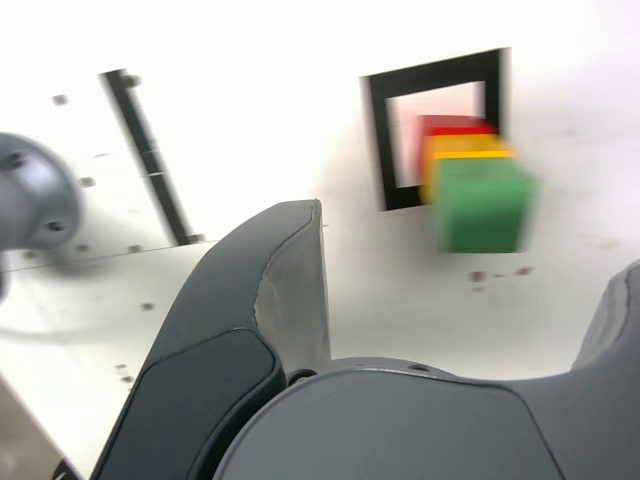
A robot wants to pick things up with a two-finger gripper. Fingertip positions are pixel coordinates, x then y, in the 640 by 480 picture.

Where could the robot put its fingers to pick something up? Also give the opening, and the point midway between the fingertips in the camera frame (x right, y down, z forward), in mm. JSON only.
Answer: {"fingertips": [[419, 251], [538, 129]], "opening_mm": 90, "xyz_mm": [87, -25, 216]}

